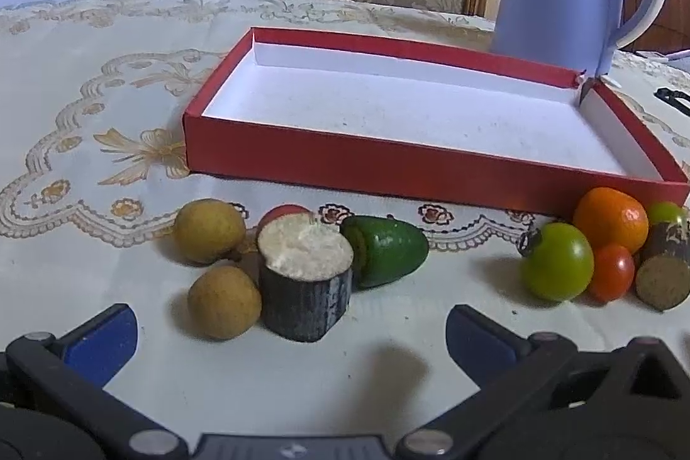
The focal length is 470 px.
Q1. Before I do anything, I need to know how wide the longans is.
A1. 25 mm

Q2. depth from camera for the longans
A2. 155 mm

